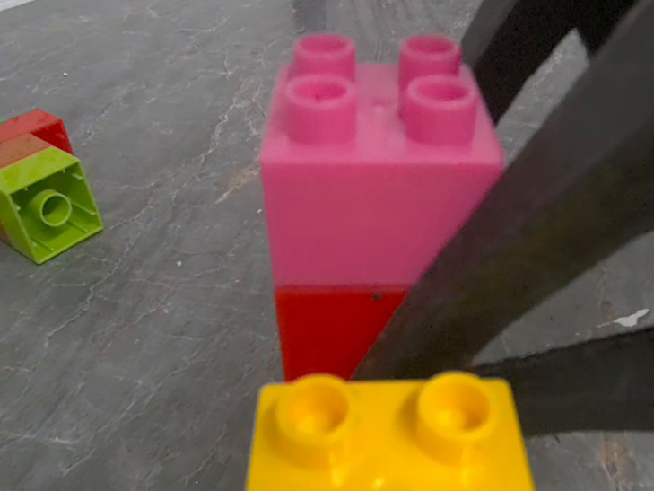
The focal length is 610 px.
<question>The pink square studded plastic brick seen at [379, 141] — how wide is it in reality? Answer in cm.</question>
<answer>3.1 centimetres.</answer>
